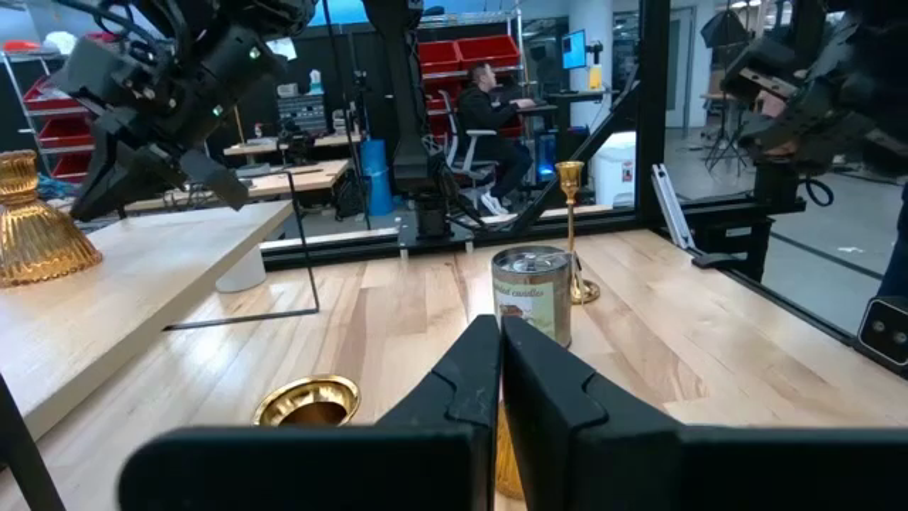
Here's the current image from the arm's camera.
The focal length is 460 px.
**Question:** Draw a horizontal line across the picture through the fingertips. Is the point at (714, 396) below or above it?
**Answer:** below

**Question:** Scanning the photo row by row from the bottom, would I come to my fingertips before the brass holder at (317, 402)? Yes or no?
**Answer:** no

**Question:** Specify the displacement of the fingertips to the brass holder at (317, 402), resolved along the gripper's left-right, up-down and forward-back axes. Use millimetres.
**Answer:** left: 120, down: 169, forward: 199

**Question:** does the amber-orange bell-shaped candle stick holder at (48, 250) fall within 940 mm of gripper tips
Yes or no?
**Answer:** yes

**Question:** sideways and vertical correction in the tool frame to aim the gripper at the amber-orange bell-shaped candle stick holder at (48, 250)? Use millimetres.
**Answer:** left: 315, down: 53

